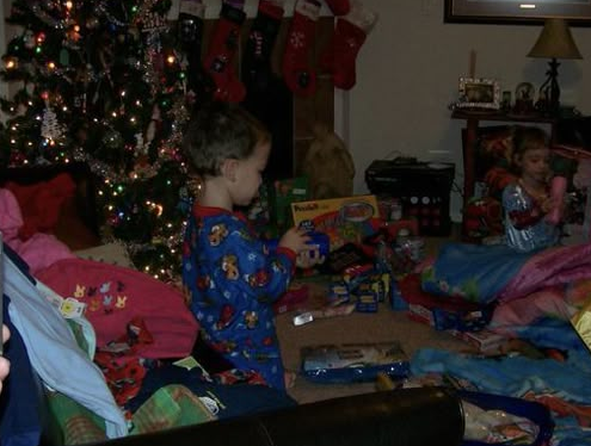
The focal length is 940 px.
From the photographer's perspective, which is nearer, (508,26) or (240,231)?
(240,231)

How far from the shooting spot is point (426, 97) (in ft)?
18.7

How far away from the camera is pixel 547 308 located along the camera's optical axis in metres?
3.63

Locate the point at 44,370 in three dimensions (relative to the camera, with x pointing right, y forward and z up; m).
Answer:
(-0.49, 1.85, -0.29)

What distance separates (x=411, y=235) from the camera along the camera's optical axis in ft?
15.8

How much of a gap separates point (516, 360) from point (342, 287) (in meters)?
1.09

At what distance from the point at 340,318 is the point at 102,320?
1.77 meters

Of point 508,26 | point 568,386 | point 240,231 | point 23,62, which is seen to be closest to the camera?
point 240,231

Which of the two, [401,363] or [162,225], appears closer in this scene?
[401,363]

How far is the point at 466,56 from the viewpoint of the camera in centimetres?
554

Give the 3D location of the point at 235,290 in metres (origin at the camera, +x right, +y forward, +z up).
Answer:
(-0.17, 2.67, -0.19)

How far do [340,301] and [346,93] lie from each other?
1.98 meters

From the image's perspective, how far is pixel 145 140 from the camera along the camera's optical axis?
13.6 ft

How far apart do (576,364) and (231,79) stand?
2663mm

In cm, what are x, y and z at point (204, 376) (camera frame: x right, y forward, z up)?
(-23, 235, -38)

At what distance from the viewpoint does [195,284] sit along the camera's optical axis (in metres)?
2.78

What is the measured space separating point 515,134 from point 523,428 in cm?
217

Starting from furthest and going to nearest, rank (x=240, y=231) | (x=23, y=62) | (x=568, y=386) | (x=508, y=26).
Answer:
(x=508, y=26) → (x=23, y=62) → (x=568, y=386) → (x=240, y=231)

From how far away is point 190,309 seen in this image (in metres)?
2.80

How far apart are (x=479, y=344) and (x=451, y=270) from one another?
48 cm

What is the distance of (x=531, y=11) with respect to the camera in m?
5.31

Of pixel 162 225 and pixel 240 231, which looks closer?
pixel 240 231

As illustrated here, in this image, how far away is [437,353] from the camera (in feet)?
11.2
